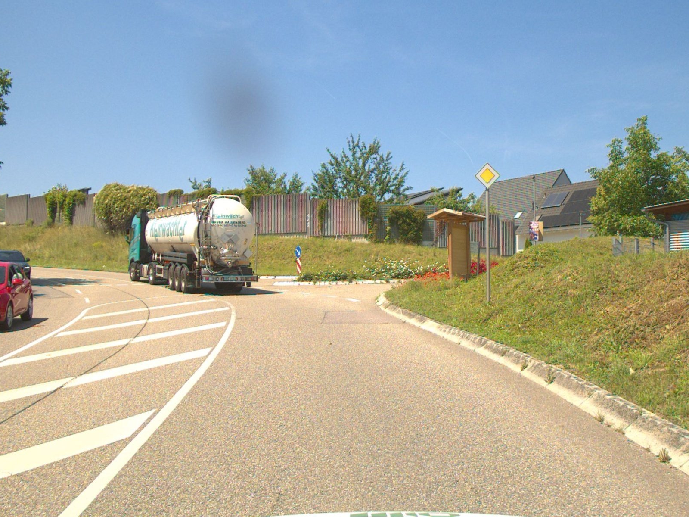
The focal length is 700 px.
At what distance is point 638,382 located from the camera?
22.7 feet

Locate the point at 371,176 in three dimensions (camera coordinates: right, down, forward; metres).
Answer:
(2.25, -6.43, 57.24)

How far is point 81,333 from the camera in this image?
14.6 metres

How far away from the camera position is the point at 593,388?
7.02 meters

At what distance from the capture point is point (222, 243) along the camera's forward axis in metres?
27.3

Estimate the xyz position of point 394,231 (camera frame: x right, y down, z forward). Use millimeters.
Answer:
(3763, -1951, 52397)

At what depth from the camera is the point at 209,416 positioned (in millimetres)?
6658

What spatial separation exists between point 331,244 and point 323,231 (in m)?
2.14

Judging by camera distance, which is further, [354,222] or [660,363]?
[354,222]

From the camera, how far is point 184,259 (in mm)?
29812

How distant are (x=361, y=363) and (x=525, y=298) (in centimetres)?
494

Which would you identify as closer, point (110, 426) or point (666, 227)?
point (110, 426)

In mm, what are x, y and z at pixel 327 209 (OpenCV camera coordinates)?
(-1270, -3558, 53184)

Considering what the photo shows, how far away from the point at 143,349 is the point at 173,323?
4.64 meters

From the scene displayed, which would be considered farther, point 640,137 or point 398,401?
point 640,137

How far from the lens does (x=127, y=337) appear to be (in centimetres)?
1353

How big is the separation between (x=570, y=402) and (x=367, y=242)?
147 ft

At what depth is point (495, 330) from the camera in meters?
11.9

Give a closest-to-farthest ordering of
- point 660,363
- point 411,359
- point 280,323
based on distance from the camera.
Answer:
point 660,363, point 411,359, point 280,323

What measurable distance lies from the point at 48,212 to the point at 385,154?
41.7m

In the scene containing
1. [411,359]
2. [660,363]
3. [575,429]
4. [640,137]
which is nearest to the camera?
[575,429]

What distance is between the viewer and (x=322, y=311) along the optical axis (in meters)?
18.6

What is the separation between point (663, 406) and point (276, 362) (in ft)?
18.1
